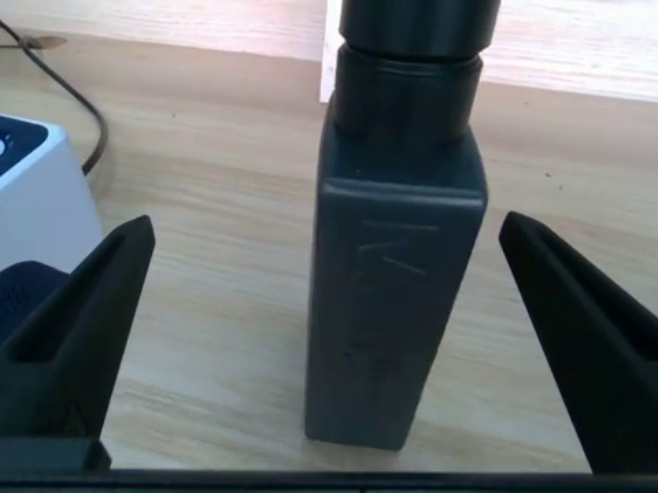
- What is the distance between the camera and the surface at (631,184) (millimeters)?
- 306 millimetres
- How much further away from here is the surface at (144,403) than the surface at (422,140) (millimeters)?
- 70 millimetres
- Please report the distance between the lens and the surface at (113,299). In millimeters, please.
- 92 millimetres
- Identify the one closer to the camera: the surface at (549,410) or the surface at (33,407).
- the surface at (33,407)
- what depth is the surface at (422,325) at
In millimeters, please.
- 117 millimetres
